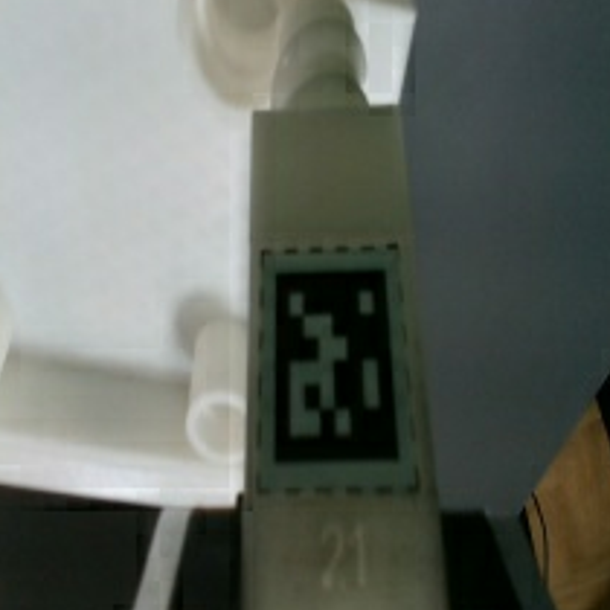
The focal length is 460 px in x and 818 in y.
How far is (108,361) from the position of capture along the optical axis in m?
0.228

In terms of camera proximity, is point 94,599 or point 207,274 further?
point 94,599

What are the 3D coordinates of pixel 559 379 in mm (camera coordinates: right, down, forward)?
(134, 22, 244)

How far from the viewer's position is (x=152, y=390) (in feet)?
0.730

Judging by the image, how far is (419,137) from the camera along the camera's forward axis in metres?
0.177

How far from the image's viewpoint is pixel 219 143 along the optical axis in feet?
0.579

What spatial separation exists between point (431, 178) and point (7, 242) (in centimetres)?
17.7

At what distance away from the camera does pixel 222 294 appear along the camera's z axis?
0.689 ft

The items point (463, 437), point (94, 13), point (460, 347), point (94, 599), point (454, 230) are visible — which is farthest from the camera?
point (94, 599)

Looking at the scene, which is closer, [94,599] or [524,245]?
[524,245]

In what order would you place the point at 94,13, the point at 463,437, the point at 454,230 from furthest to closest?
the point at 463,437 → the point at 454,230 → the point at 94,13

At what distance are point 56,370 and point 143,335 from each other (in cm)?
4.3

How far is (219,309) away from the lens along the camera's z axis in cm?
21.3

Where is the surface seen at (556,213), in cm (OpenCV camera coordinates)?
(10.7, -2.2, 19.6)

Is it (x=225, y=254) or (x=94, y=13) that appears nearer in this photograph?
(x=94, y=13)

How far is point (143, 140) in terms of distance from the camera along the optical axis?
0.175 m

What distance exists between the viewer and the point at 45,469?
0.219m

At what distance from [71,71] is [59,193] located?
35mm

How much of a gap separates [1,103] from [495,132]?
0.184 metres

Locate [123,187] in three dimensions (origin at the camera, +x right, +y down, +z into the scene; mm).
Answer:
(-73, -27, 184)

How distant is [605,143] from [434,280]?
2.84 inches

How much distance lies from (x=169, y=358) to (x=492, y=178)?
0.155 metres

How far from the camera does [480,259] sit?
20.6 centimetres
